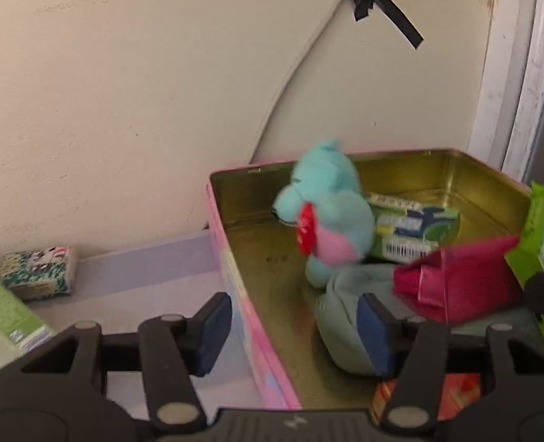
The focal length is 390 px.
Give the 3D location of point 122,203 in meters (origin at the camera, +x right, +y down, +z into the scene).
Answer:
(-0.139, -0.016, 0.343)

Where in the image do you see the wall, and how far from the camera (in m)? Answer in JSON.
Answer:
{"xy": [94, 31], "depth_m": 0.257}

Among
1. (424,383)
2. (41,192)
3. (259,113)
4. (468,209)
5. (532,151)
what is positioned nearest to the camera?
(424,383)

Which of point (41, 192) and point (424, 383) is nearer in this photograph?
point (424, 383)

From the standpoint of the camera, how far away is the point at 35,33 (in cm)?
23.4

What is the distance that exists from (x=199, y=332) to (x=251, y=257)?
0.779 feet

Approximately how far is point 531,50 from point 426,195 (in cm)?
27.8

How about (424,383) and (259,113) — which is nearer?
(424,383)

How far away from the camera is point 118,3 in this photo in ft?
0.83

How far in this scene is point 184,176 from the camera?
359 mm

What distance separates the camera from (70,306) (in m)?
0.28

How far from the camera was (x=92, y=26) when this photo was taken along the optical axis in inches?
10.03

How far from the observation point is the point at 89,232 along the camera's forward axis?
340 millimetres

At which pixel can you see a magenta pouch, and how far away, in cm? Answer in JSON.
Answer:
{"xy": [454, 288], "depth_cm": 22.0}

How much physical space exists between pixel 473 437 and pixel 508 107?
56.4cm

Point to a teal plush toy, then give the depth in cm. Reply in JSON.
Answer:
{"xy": [329, 214], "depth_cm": 28.3}

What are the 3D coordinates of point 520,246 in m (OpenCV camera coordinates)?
(0.150, 0.017, 0.201)

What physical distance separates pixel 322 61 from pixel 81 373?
1.178 ft

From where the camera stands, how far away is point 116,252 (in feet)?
1.16

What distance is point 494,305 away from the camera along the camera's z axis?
0.22 metres

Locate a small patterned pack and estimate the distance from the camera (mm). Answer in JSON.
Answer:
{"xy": [36, 274], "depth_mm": 284}

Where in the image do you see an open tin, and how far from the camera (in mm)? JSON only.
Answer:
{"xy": [245, 307], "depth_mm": 199}
